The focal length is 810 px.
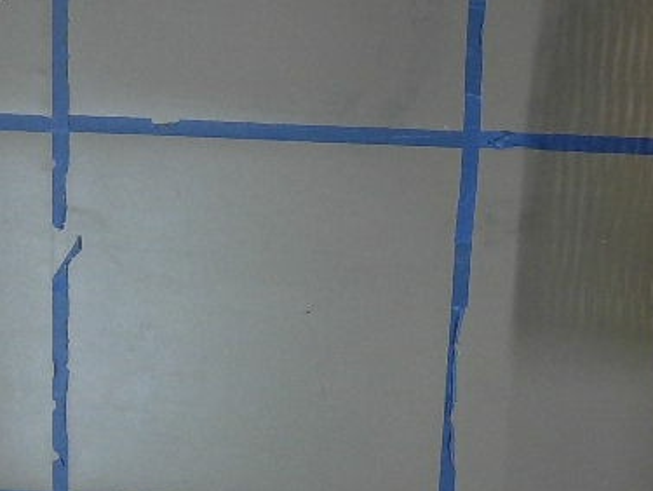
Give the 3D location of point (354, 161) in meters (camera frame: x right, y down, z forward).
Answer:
(0.017, -0.050, 0.479)

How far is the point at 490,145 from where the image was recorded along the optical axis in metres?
0.473

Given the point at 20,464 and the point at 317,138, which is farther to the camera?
the point at 20,464

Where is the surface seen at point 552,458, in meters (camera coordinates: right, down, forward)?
(0.141, 0.133, 0.502)

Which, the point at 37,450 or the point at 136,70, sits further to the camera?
the point at 37,450

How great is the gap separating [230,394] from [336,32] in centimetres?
23.0

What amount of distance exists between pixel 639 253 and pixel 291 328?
215 millimetres

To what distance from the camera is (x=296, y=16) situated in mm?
467

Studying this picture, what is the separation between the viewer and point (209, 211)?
49.0 cm

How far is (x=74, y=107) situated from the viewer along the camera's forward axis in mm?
485

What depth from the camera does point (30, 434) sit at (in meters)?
0.521

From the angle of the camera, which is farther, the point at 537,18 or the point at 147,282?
the point at 147,282

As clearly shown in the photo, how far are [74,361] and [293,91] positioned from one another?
21.5 centimetres

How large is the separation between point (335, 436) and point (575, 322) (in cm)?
16.4

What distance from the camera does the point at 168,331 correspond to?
19.84 inches

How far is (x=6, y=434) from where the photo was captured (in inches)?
20.55

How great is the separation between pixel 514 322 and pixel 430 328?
0.051 m

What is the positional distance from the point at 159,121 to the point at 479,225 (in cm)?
20.1

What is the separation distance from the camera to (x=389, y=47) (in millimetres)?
467

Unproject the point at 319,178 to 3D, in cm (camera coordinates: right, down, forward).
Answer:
(-0.4, -4.0, 48.2)

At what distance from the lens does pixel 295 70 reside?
47.3 centimetres
